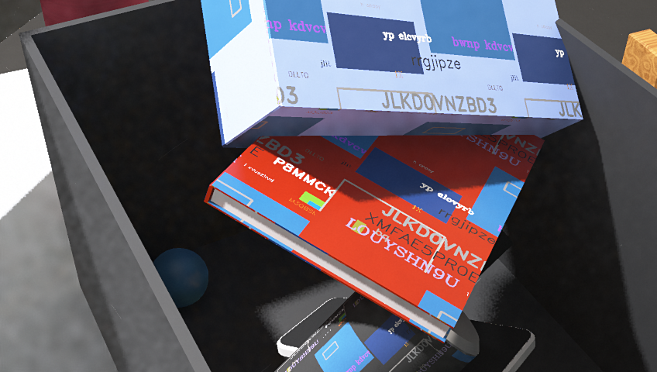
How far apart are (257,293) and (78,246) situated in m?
0.140

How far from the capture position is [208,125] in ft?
2.178

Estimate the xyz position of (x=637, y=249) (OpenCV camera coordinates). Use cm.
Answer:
(18.8, 3.8, 56.9)

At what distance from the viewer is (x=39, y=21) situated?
276.4cm

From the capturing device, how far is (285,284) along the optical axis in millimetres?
702

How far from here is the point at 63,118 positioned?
496 mm

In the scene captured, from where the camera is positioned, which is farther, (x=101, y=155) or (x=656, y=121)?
(x=101, y=155)

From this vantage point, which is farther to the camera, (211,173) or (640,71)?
(640,71)

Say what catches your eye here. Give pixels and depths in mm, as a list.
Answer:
- ball (183, 275): 658 mm

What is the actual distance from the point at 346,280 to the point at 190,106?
25.0 cm

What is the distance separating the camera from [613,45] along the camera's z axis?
268.6 centimetres

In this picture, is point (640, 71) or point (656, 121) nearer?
point (656, 121)

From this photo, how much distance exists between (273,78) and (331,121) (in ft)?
0.150

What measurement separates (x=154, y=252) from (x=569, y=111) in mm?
330

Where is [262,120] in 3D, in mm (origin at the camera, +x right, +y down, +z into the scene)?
(-33, -32, 460)

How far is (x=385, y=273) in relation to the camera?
1.438 feet

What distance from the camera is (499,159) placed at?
0.545 m

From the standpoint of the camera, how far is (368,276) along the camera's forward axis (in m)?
0.433
